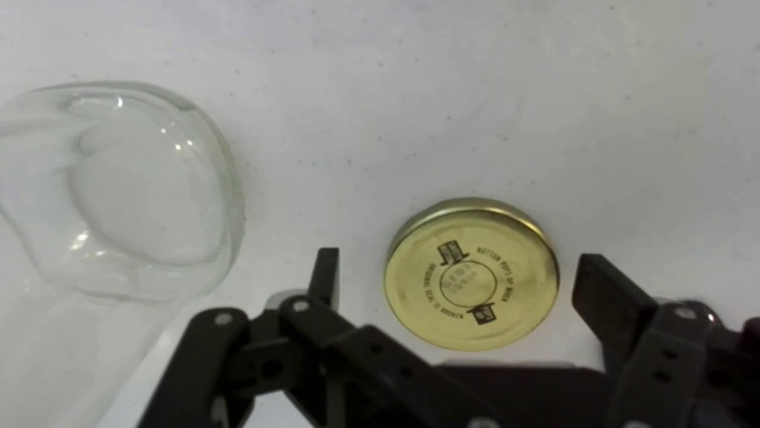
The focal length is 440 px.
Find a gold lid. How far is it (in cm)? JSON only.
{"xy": [471, 269], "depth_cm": 16.4}
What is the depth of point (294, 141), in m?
0.161
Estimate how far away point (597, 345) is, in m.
0.185
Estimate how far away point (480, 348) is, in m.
0.178
